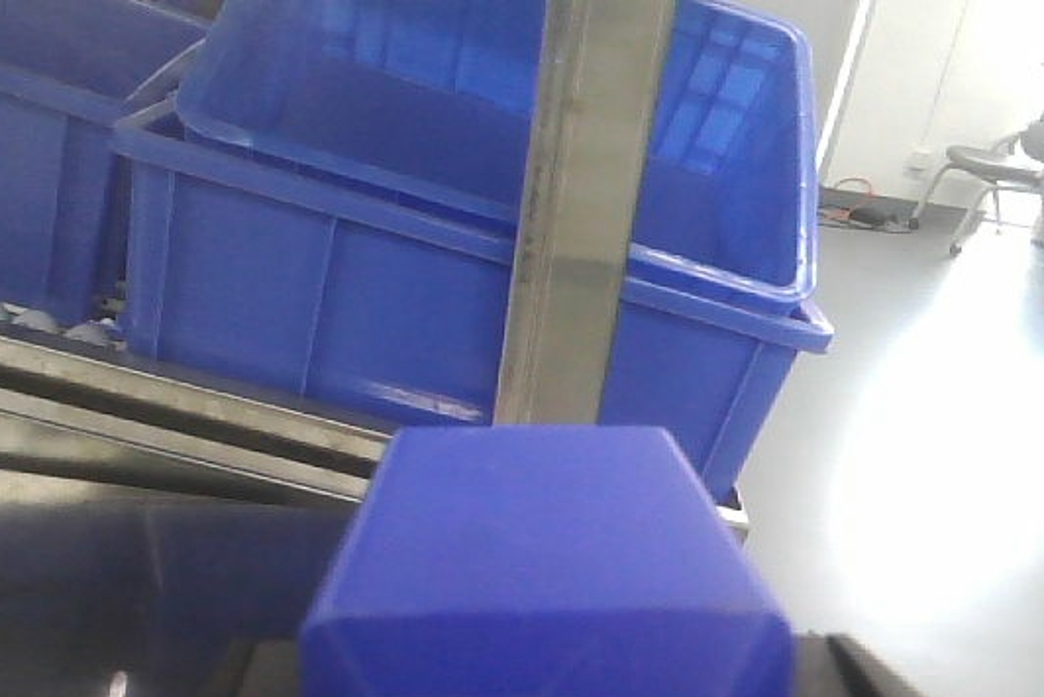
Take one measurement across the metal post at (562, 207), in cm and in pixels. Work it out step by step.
True size ≈ 6.2 cm
Opposite edges: (522, 202), (633, 217)
Size in the image = √((633 - 522)² + (217 - 202)²) = 112 px
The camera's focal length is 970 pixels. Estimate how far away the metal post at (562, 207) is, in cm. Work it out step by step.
Distance = focal length × true size / size in the image = 970 × 6.2 / 112 = 53.7 cm
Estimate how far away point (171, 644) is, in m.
0.50
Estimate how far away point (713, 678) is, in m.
0.07
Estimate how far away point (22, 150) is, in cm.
65.2
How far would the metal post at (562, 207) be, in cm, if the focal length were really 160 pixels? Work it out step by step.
Distance = focal length × true size / size in the image = 160 × 6.2 / 112 = 8.9 cm
